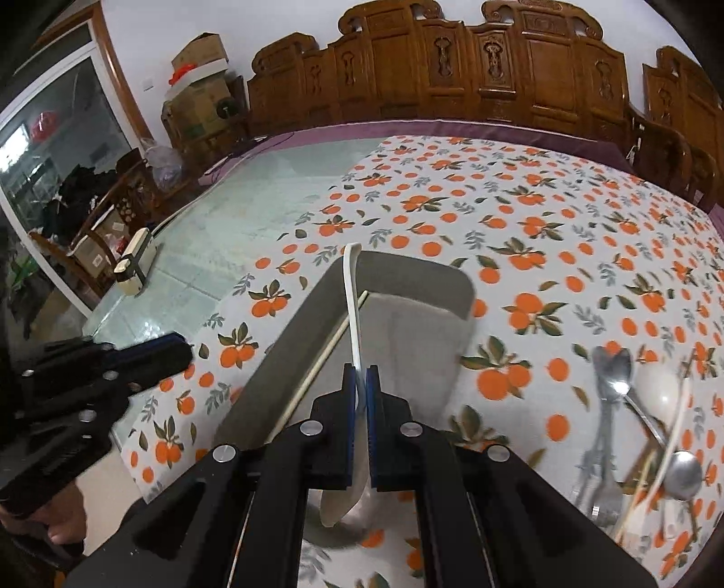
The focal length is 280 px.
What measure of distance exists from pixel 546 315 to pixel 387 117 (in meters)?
1.278

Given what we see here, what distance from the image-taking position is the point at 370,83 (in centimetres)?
103.1

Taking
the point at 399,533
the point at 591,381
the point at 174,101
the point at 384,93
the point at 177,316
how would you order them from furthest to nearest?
the point at 174,101
the point at 384,93
the point at 177,316
the point at 591,381
the point at 399,533

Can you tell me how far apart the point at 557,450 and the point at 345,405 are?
0.171 meters

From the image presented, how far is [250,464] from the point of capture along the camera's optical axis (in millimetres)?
68

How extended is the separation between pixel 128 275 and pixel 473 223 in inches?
23.56

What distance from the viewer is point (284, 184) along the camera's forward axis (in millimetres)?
549

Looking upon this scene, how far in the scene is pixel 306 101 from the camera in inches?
49.29

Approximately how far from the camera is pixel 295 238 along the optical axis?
0.380 m

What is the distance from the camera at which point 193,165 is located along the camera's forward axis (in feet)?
4.416

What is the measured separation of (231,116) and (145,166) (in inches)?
27.84

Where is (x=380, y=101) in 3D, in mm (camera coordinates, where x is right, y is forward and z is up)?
(97, 1075, 974)

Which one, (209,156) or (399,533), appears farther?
(209,156)

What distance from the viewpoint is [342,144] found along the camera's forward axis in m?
0.624

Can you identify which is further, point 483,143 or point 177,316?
point 483,143

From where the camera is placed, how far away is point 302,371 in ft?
0.758

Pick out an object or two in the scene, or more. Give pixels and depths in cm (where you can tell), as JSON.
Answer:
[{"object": "orange-print tablecloth", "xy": [543, 235], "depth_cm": 27.4}, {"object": "white plastic spoon", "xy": [352, 303]}, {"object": "tray", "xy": [421, 335], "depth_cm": 23.4}, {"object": "chopstick", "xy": [317, 367], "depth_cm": 23.6}]

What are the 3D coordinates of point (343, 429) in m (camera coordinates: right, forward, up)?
(-0.005, 0.081, -0.039)
